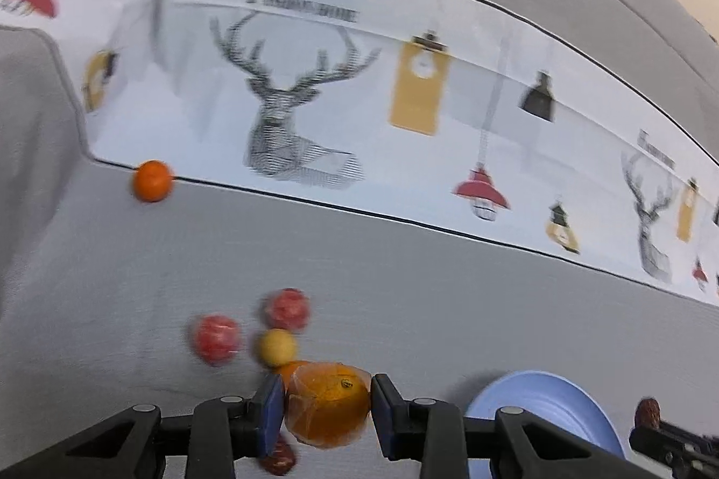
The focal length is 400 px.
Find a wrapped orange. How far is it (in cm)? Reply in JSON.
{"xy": [329, 404], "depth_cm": 14.3}
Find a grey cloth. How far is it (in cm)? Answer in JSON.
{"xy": [450, 303], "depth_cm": 35.3}
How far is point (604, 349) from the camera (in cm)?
37.9
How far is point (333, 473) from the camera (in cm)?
23.5
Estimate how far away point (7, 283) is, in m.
0.227
